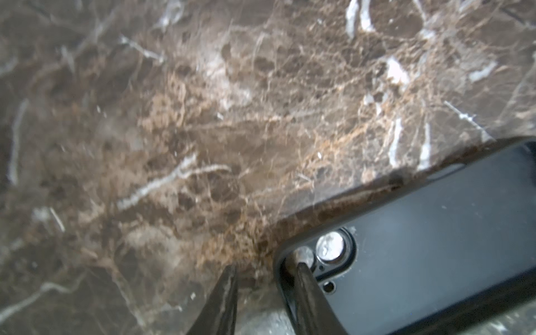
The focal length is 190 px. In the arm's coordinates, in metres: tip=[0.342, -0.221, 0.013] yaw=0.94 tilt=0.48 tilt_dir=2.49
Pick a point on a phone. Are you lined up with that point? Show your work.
Phone: at (427, 261)
Going straight down, the gripper lands at: (264, 269)
Gap right in the picture ≈ 0.085 m
Gap up in the picture ≈ 0.004 m
Picture right, in the arm's axes = (cos(yaw), sin(yaw)) = (cos(0.94), sin(0.94)) = (0.590, 0.808)
Picture up, in the arm's axes = (-sin(yaw), cos(yaw)) = (-0.808, 0.590)
Move = gap right × picture right + gap up × picture up = 0.085 × (0.590, 0.808) + 0.004 × (-0.808, 0.590) = (0.047, 0.071) m
Goal = tip + move = (0.342, -0.221) + (0.047, 0.071) = (0.389, -0.150) m
Length of the move = √(0.047² + 0.071²) = 0.085 m
Lined up (within 0.02 m)? 0.085 ≥ 0.02, so no
